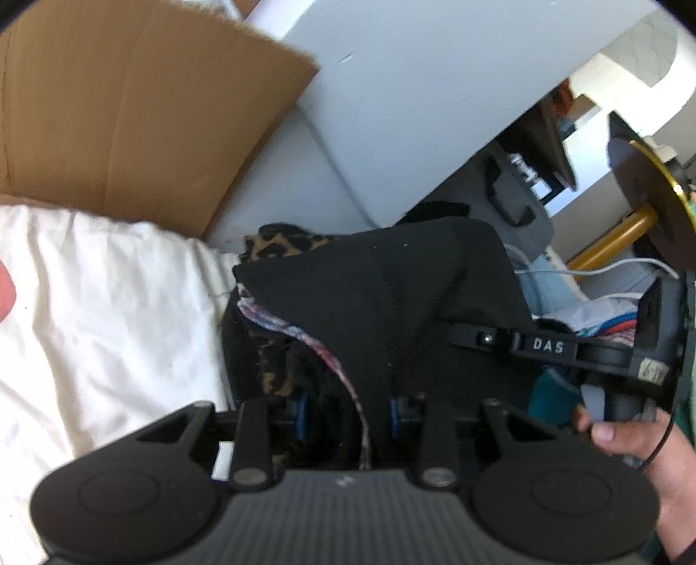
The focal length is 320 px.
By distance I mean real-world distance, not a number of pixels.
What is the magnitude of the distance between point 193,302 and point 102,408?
0.364 ft

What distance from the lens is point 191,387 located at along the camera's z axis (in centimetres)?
20.3

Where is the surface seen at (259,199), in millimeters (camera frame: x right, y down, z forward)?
(-90, -107, 308)

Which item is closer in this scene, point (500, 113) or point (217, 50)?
point (217, 50)

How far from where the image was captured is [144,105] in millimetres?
173

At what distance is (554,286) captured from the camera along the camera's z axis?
62.7cm

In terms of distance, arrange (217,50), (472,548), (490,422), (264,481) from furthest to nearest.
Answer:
1. (217,50)
2. (490,422)
3. (264,481)
4. (472,548)

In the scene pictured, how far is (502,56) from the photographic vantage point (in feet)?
0.67

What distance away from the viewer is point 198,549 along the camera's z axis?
0.118 ft

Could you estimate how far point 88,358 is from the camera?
164mm

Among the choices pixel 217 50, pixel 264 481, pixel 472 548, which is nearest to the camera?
pixel 472 548

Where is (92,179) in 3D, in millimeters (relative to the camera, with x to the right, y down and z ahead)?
(-237, -116, 211)

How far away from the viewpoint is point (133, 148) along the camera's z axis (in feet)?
0.67

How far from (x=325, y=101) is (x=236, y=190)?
0.401ft

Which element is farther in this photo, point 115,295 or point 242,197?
point 242,197

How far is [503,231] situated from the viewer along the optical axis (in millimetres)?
573

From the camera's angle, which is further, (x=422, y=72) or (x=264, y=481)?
(x=422, y=72)

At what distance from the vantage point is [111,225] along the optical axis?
8.09 inches

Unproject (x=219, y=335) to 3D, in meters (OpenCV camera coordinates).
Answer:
(-0.098, 0.024, 0.233)

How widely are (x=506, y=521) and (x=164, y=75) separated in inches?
10.99

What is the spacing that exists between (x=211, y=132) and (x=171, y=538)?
0.26 metres

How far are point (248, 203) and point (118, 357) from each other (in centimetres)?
19.9

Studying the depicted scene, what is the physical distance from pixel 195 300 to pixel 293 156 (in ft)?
0.54
